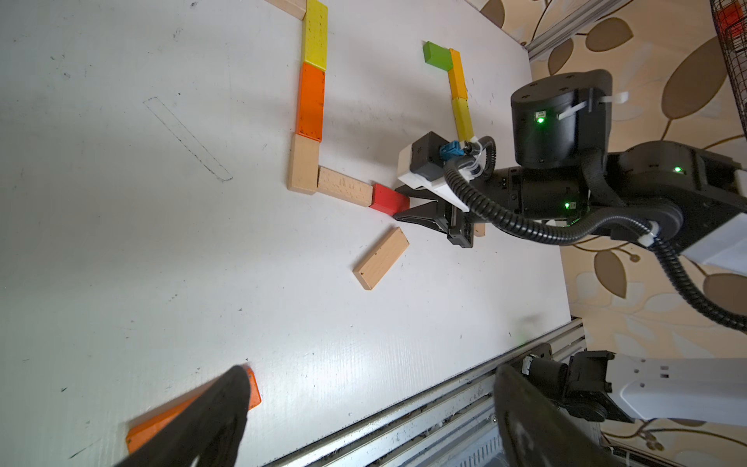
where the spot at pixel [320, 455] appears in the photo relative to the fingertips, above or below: below
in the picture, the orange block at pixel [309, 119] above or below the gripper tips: above
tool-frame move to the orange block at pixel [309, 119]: left 2.8 inches, up 2.4 inches, forward 10.4 inches
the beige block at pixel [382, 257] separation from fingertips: 9.3 inches
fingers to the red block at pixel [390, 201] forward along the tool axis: 10.6 inches
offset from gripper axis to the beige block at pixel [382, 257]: right 0.6 inches, down 3.5 inches
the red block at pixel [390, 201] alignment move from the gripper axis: right 1.0 inches, down 1.4 inches
